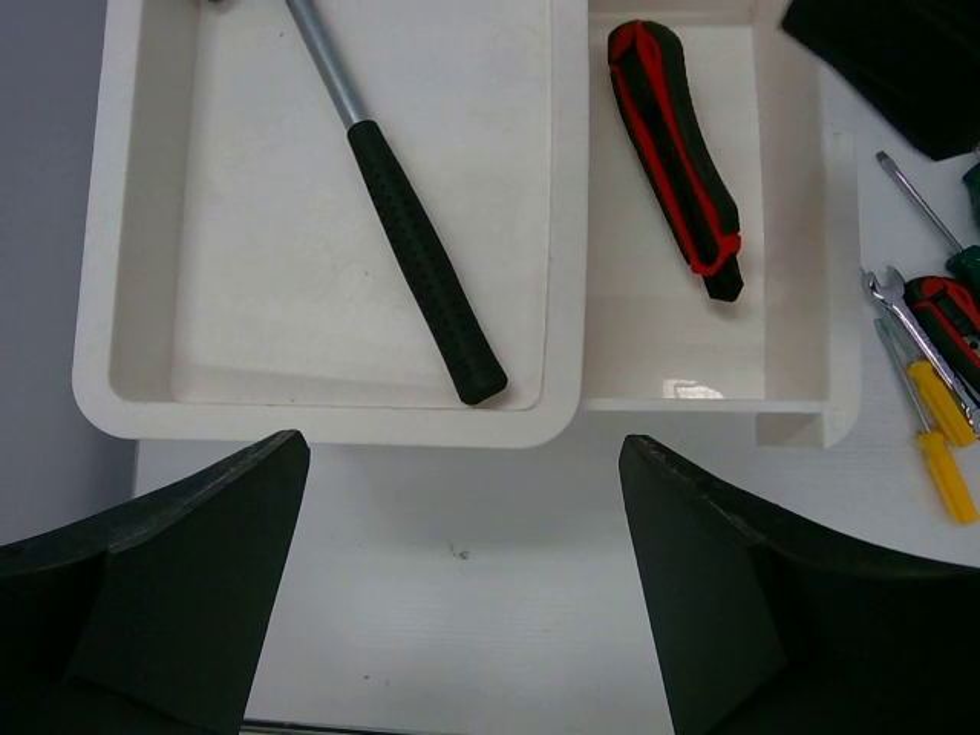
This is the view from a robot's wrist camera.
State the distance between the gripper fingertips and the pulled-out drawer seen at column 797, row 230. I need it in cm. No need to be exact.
around 23 centimeters
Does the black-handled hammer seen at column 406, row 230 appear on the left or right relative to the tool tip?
left
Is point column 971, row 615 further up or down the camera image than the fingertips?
down
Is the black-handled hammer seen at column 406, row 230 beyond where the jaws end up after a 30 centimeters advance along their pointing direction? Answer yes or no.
no
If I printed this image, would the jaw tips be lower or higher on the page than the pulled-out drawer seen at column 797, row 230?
lower
